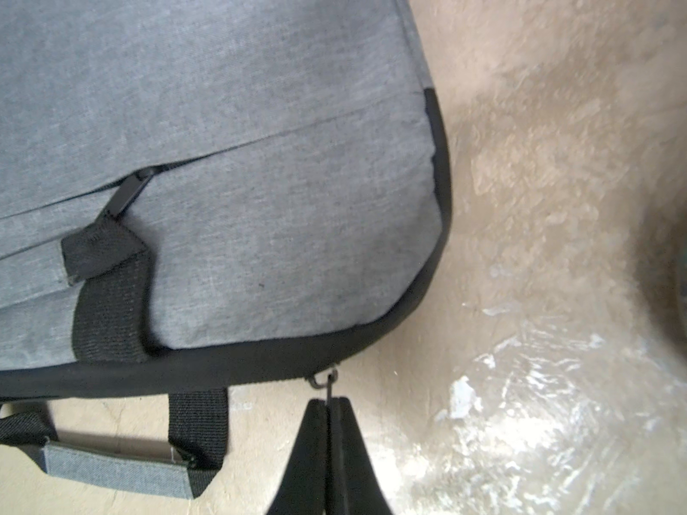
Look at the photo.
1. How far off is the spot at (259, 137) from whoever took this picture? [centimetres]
11.3 cm.
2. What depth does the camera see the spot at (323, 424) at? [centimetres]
8.0 cm.
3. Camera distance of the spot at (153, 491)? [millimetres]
148 mm.
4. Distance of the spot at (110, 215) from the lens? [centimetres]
12.3 cm.
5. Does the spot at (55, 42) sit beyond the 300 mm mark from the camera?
No.
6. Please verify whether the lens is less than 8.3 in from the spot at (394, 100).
Yes.
